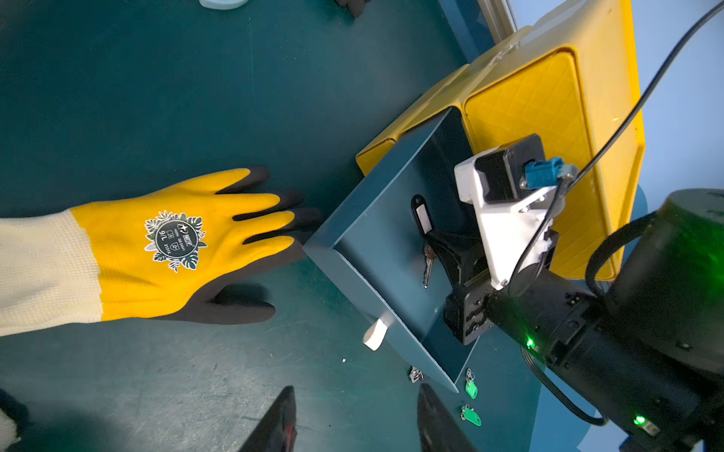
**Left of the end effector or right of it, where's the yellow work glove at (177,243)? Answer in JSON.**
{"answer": "left"}

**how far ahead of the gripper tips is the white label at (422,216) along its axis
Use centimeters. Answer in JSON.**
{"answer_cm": 18.2}

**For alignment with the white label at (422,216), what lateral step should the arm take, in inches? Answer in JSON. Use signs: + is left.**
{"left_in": -2.7}

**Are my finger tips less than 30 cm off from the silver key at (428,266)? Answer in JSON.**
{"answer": true}

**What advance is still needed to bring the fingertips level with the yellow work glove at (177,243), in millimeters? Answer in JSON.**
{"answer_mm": 109}

